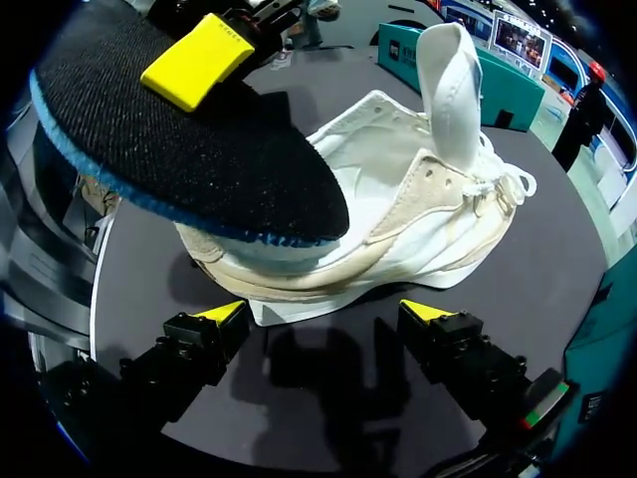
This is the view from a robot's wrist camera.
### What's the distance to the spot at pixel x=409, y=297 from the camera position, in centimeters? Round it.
Close to 16 cm.

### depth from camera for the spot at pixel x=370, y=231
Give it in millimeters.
83 mm, roughly.

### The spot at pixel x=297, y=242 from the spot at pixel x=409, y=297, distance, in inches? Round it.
The distance is about 5 in.

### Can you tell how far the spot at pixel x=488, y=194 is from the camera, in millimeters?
119 mm from the camera.

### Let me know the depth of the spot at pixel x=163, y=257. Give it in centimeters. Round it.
19 cm from the camera.

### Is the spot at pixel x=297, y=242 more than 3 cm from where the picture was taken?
Yes.

